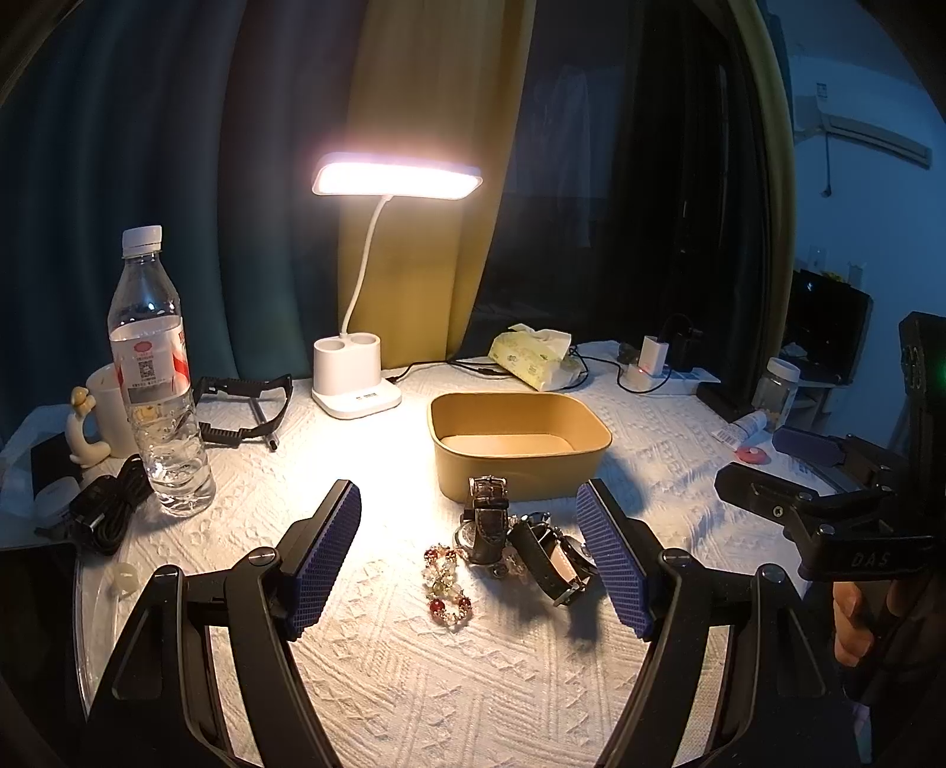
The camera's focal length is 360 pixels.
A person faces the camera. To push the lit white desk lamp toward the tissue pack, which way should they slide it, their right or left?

Left

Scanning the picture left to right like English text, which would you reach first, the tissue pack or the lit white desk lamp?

The lit white desk lamp

